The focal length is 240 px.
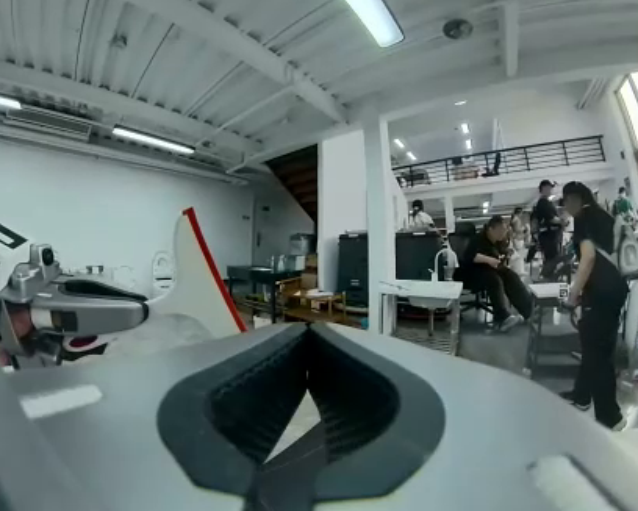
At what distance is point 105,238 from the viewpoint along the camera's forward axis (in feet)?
10.381

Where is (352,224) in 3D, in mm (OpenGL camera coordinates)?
(498, 453, -3446)

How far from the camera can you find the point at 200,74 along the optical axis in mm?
1780

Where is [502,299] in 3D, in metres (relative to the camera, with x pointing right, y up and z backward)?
(1.835, -0.507, -2.088)

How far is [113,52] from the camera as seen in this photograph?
1226mm

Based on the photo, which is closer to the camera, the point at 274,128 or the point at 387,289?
the point at 387,289

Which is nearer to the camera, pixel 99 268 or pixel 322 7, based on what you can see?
pixel 322 7

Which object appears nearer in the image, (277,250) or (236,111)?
(236,111)

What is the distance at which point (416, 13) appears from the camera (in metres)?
1.113

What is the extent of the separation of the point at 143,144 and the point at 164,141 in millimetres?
1307

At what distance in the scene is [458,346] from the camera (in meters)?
2.145

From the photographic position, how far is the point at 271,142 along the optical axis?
334.0 cm

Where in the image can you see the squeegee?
(202, 271)

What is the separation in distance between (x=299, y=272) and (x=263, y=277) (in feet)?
1.610

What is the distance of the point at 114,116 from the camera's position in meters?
2.281

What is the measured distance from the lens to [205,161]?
13.750 ft

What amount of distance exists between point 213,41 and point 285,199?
3.991 m

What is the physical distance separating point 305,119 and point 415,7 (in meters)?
1.998
